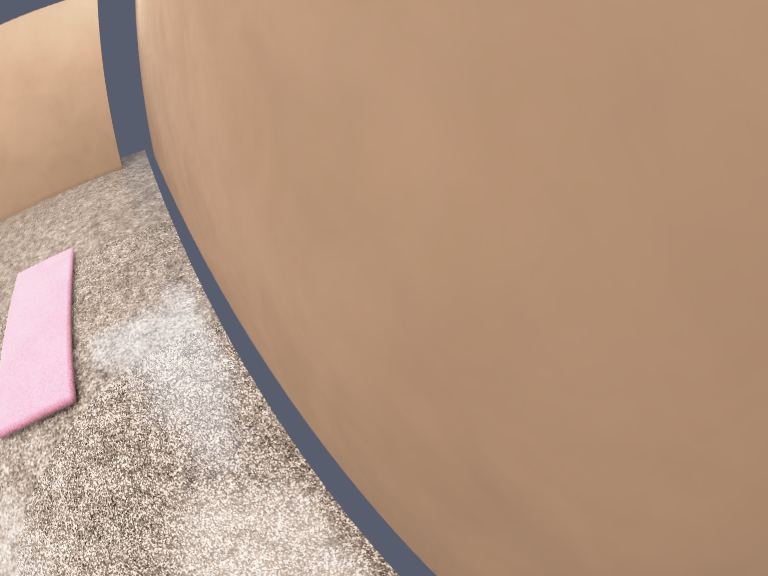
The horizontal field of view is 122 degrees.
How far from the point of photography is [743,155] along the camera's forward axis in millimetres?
107

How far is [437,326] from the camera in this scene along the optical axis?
37.3cm

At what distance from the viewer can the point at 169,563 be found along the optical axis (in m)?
0.714

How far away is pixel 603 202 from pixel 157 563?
51.29 inches

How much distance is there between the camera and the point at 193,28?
0.708 meters

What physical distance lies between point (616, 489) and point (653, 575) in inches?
5.75

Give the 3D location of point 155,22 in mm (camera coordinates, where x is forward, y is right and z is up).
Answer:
(1227, -1173, 1363)

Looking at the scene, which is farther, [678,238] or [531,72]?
[531,72]

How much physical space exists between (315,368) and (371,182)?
539 millimetres

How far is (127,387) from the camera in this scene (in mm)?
1163

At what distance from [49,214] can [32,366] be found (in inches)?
81.74

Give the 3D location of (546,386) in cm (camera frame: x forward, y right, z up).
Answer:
(27.9, 13.9, -8.4)

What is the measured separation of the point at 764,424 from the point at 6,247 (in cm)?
383.7

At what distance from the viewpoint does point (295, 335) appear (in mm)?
824

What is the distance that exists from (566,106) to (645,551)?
40.4cm

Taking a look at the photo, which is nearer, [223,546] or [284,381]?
[223,546]

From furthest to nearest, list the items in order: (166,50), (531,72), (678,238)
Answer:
(166,50)
(531,72)
(678,238)

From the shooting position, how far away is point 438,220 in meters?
0.313

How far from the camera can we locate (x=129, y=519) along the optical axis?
2.571ft

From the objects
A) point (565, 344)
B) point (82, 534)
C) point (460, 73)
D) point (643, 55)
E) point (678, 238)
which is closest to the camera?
point (643, 55)

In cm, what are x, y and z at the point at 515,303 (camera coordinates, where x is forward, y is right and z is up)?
(27.7, 10.6, -1.2)

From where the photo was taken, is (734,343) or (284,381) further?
(284,381)

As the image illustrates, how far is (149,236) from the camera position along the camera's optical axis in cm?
197.8
